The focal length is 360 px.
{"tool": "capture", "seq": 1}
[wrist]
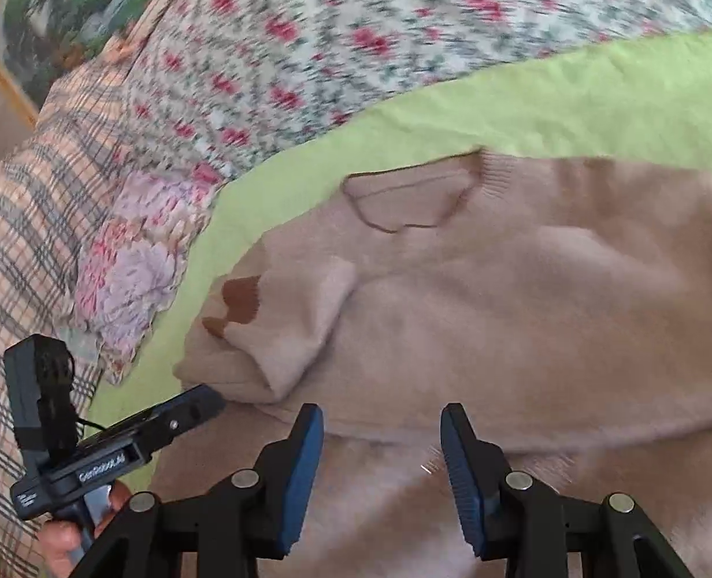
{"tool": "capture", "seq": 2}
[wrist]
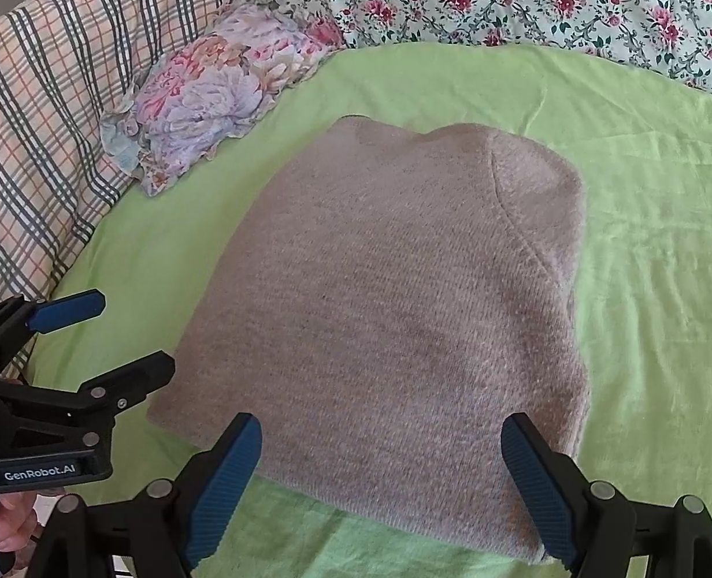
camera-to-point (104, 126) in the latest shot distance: 472mm.
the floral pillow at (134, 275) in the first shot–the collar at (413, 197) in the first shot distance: 521mm.
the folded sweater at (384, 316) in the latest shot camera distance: 162mm.
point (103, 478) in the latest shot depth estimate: 97mm.
